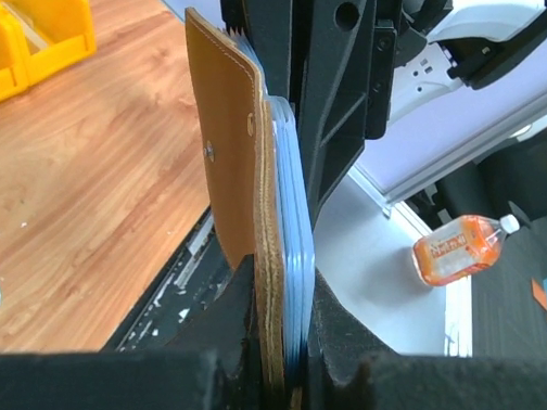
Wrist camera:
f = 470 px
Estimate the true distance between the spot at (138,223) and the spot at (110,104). I get 17.4cm.
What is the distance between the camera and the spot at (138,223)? 56.0cm, roughly.
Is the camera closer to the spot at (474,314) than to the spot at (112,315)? nope
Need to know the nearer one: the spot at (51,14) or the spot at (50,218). The spot at (50,218).
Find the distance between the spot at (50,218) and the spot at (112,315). My estimate is 11.9cm.
